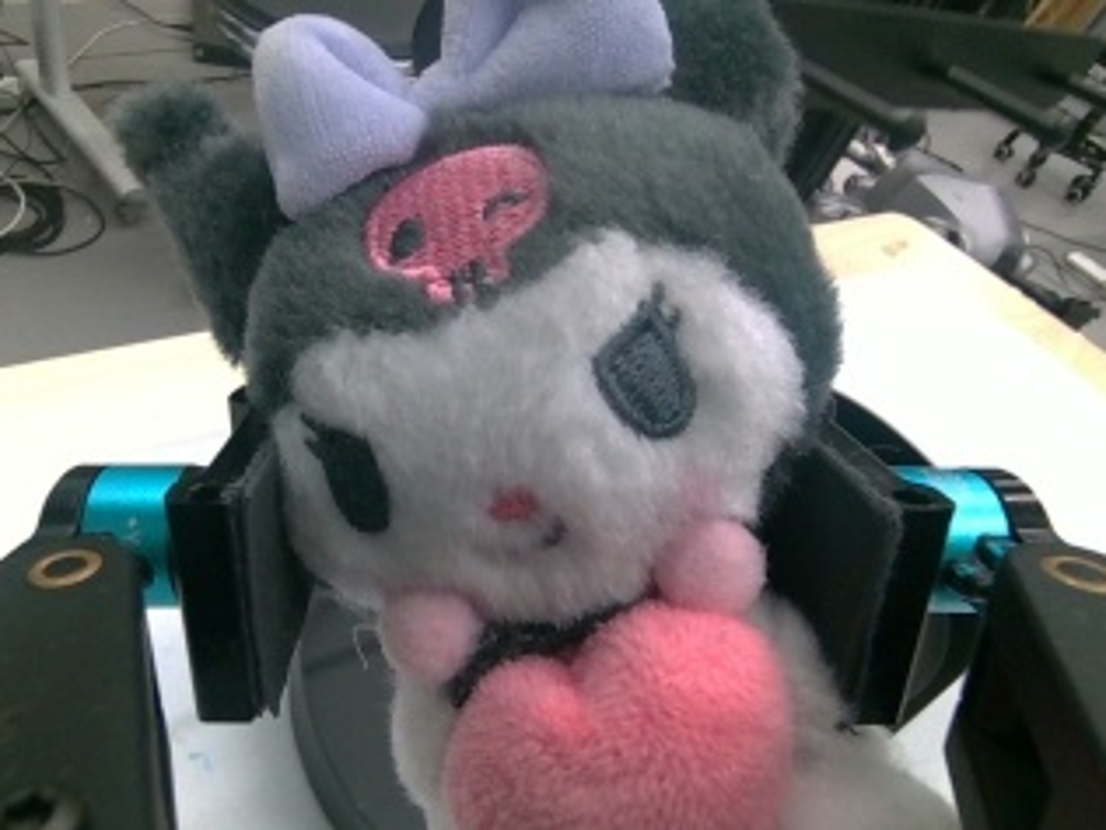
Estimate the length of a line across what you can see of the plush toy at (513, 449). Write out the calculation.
Real size: about 6.0 cm
Endpoints: (286, 498), (831, 383)
Size in the image = sqrt((831 - 286)^2 + (498 - 383)^2) = 557 px
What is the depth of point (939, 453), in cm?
40.1
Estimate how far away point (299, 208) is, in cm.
8.3
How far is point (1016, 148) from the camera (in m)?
3.14
